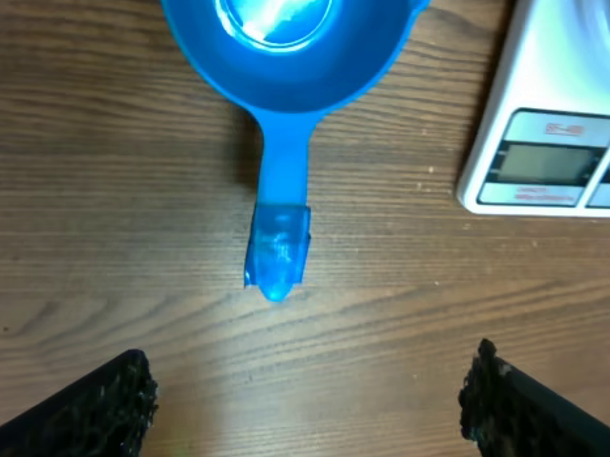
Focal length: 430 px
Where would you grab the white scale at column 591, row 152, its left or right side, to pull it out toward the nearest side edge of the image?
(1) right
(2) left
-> (1) right
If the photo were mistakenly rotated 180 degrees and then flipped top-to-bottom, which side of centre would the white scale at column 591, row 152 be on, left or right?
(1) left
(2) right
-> (1) left
